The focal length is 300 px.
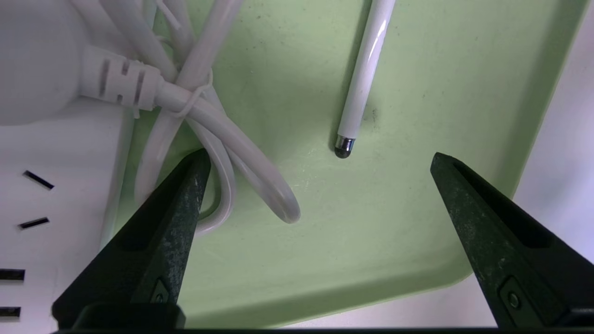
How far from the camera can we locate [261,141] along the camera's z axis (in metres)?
0.131

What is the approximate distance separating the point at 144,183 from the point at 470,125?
0.170 m

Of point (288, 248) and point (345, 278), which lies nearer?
point (288, 248)

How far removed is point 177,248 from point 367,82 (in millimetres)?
99

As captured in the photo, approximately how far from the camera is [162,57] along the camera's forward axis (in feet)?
0.253

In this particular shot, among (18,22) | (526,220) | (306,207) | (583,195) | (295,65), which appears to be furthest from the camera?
(583,195)

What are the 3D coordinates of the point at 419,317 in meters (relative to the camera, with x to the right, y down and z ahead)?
(0.097, 0.117, 0.233)

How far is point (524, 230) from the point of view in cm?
7.9

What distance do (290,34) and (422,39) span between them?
6.6cm

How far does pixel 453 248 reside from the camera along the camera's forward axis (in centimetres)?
21.1

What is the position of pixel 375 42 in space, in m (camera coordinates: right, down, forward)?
(0.033, -0.053, 0.125)

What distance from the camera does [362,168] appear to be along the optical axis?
15.6 centimetres

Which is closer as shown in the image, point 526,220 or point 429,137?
point 526,220

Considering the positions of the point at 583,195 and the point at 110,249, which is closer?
the point at 110,249

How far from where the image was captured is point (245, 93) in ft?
0.398

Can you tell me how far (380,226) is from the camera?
0.177 m

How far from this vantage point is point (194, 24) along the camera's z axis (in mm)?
106

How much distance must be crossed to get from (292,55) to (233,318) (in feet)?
0.449

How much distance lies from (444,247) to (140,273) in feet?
0.650

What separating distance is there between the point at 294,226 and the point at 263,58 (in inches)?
3.26

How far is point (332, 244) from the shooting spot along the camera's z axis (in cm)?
16.9

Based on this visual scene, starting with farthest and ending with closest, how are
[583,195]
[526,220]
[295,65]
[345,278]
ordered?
[583,195], [345,278], [295,65], [526,220]

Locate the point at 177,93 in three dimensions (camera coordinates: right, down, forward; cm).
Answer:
(-3.1, -2.0, 7.8)
